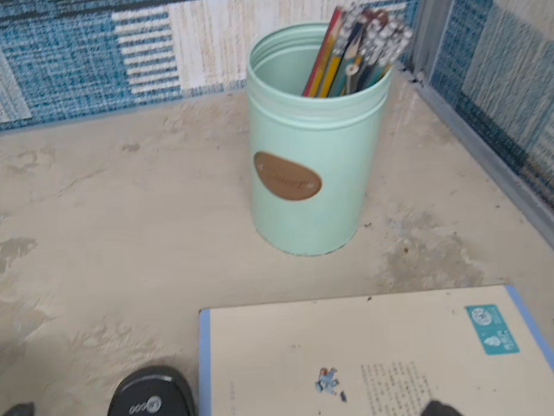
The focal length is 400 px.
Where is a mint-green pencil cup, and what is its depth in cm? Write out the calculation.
Position in the image: (310, 136)
Edges: (249, 139), (377, 139)
Size in the image = 377 − 249 = 128 px
Physical size ≈ 9.6 cm
Distance = focal length × physical size ÷ size in the image = 400 × 9.6 ÷ 128 = 30.0 cm
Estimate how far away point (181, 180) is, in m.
0.45
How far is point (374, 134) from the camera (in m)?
0.30
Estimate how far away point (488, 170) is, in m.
0.42
